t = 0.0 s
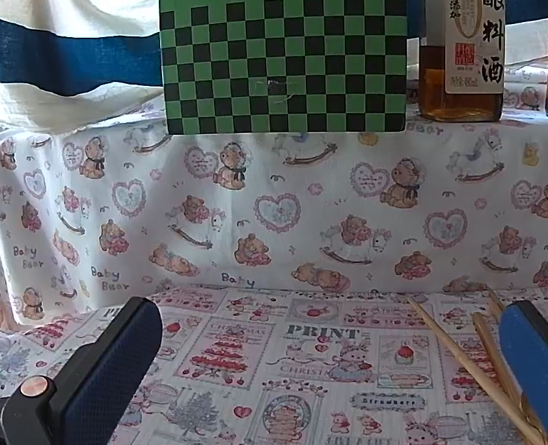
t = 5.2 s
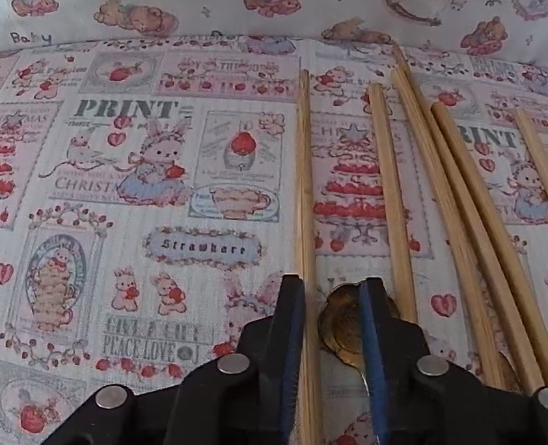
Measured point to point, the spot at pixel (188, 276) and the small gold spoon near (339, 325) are 56 millimeters apart.
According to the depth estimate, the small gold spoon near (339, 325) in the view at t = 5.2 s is 132 millimeters from the camera.
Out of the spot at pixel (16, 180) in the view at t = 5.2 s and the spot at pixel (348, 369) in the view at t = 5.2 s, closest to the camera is the spot at pixel (348, 369) in the view at t = 5.2 s.
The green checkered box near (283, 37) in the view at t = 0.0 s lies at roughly 243 millimeters from the camera.
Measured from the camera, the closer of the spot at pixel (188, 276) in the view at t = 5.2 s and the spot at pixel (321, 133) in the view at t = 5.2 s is the spot at pixel (188, 276) in the view at t = 5.2 s.
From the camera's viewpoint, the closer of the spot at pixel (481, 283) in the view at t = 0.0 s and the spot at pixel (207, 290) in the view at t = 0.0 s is the spot at pixel (481, 283) in the view at t = 0.0 s.
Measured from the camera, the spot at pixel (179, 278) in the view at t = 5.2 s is 142 millimeters away.
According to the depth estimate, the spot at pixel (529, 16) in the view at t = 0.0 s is 284 millimeters from the camera.
